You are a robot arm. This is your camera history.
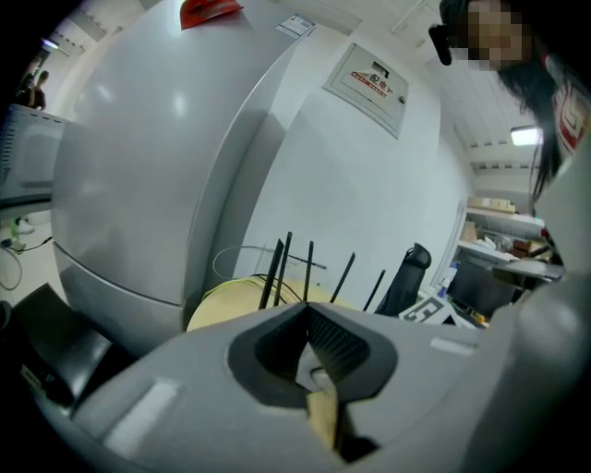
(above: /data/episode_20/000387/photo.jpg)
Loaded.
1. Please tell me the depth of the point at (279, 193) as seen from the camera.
about 54.0 cm
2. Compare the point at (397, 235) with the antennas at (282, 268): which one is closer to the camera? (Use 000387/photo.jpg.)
the antennas at (282, 268)
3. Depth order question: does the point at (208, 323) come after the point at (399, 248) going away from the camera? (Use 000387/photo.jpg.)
no
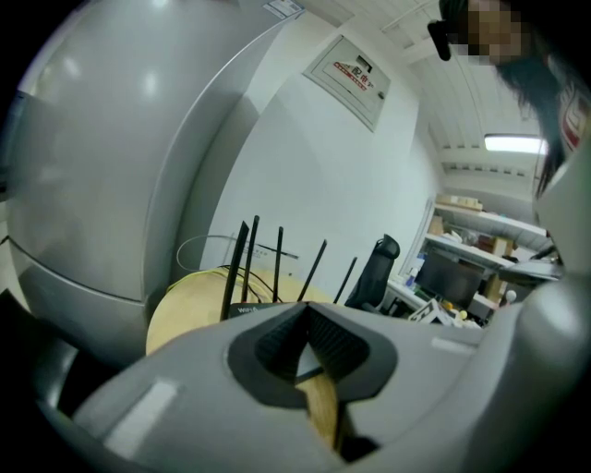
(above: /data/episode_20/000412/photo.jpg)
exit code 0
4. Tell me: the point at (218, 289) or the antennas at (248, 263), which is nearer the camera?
the antennas at (248, 263)
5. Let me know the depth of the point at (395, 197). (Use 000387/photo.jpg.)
about 63.3 cm
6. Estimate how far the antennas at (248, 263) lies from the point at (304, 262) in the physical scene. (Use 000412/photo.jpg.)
about 43.8 cm
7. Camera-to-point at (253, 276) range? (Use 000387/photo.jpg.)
about 46.9 cm
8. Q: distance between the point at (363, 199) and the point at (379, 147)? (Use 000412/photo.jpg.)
about 32.2 cm
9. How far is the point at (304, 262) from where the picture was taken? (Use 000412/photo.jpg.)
about 66.7 cm
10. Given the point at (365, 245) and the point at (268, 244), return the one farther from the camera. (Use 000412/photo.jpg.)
the point at (365, 245)
